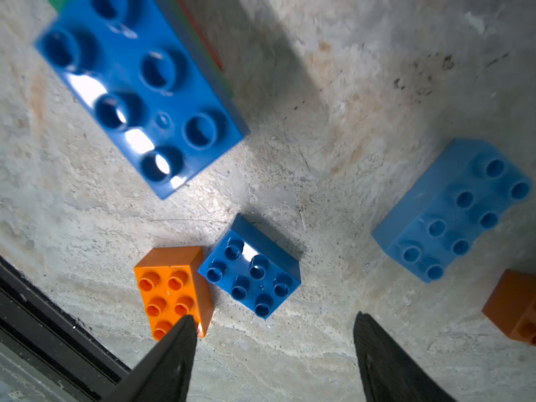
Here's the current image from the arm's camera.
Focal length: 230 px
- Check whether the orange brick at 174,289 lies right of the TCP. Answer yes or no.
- no
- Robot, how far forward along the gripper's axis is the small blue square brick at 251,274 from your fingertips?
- 2.7 cm
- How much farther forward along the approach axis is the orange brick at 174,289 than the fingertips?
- 2.6 cm
